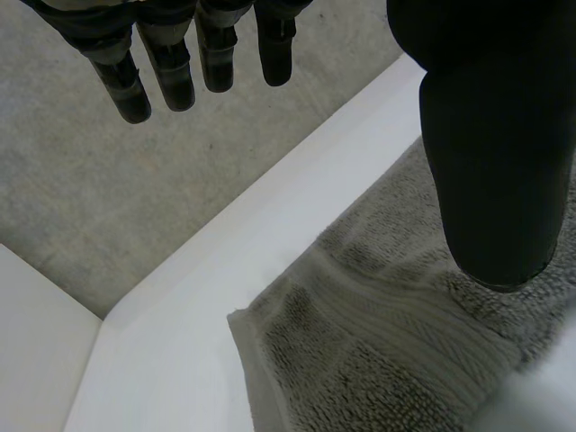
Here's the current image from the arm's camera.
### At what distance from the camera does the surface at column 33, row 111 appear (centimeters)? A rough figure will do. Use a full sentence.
The distance between the lens and the surface at column 33, row 111 is 54 centimeters.

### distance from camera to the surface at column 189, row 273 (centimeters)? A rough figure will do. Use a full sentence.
From the lens, the surface at column 189, row 273 is about 51 centimeters away.

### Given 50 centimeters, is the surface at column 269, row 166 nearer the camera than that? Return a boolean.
false

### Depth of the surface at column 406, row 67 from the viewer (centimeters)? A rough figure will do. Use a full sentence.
The camera is separated from the surface at column 406, row 67 by 63 centimeters.

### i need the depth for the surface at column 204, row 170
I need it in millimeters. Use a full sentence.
The surface at column 204, row 170 is at a depth of 645 millimeters.

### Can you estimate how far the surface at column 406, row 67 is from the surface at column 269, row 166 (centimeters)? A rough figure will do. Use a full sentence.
Between the surface at column 269, row 166 and the surface at column 406, row 67, the distance is 30 centimeters.

